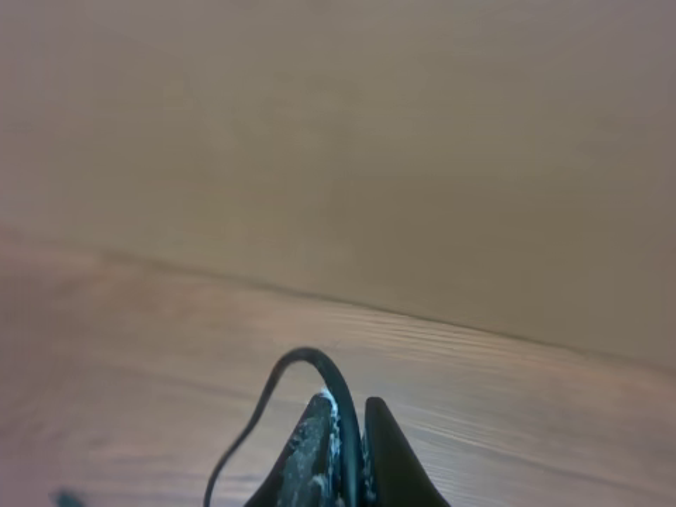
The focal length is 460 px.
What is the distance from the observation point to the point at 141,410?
58.3cm

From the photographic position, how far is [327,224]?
56.7 cm

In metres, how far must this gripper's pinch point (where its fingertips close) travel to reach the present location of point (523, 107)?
0.376

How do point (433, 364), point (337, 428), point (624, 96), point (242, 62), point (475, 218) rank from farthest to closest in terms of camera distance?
1. point (433, 364)
2. point (475, 218)
3. point (242, 62)
4. point (624, 96)
5. point (337, 428)

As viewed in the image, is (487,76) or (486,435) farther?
(486,435)

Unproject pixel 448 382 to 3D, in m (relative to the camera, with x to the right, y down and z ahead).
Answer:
(0.147, 0.171, 0.602)

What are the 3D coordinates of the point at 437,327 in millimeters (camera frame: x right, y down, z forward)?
(144, 106, 654)

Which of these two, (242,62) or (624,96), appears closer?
(624,96)

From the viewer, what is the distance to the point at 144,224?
65.6 cm

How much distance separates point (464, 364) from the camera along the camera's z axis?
2.032 feet

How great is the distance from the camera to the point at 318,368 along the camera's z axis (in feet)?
2.023

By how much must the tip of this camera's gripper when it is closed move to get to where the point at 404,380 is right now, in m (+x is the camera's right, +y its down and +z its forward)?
(0.085, 0.135, 0.509)

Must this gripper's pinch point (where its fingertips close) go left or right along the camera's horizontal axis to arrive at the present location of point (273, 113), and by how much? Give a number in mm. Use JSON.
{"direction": "left", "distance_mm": 68}

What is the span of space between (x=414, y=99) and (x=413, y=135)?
3.9cm

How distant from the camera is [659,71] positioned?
34.3 cm

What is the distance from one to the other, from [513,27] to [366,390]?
1.459 feet

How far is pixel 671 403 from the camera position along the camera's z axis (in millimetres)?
581

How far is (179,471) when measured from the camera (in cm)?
53.8

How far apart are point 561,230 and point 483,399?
244 millimetres

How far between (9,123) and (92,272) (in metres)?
0.240

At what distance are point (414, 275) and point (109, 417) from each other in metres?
0.422

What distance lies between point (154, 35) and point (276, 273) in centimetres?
34.4

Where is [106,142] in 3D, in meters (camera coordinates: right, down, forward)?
(-0.273, -0.131, 0.551)

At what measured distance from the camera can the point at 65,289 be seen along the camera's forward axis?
69.7 centimetres

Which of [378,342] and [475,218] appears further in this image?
[378,342]

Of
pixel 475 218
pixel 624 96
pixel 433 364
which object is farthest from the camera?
pixel 433 364

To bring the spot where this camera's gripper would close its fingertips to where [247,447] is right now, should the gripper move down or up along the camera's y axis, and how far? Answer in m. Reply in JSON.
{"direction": "down", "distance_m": 0.198}
